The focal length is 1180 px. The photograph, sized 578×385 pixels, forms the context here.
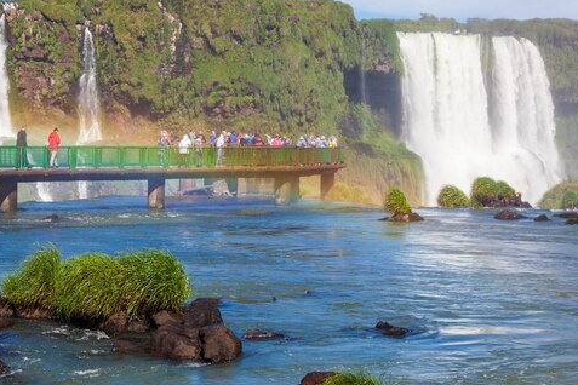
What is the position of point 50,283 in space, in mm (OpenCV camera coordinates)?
(-5313, 2037, 26179)

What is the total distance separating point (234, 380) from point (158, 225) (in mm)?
31995

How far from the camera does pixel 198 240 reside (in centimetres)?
4514

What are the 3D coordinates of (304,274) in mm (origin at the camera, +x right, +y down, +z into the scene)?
(465, 2418, 34964)

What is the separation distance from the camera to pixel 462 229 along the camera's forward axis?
5220 centimetres

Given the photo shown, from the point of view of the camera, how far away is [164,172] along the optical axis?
61.4 m

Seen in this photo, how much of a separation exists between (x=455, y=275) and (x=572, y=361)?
13157 mm

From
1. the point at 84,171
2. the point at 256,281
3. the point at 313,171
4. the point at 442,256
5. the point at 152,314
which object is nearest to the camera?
the point at 152,314

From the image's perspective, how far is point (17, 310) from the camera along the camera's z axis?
26.0 m

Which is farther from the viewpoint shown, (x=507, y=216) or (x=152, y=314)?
(x=507, y=216)

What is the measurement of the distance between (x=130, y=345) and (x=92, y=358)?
3.11 feet

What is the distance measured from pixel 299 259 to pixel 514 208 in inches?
1247

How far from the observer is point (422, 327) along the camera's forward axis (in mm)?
25479

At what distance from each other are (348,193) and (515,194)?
1048 centimetres

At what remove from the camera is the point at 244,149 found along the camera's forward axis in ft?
214

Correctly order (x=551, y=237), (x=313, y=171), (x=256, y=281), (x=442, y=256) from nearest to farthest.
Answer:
(x=256, y=281), (x=442, y=256), (x=551, y=237), (x=313, y=171)

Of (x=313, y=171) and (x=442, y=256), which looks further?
(x=313, y=171)

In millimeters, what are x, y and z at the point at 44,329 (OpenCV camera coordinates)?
(-5099, 2866, 24497)

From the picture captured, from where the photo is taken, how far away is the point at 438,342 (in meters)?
23.8

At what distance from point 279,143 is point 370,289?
39359 mm

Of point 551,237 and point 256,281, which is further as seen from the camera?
point 551,237

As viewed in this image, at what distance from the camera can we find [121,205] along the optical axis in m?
68.4

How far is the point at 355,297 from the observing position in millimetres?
30090
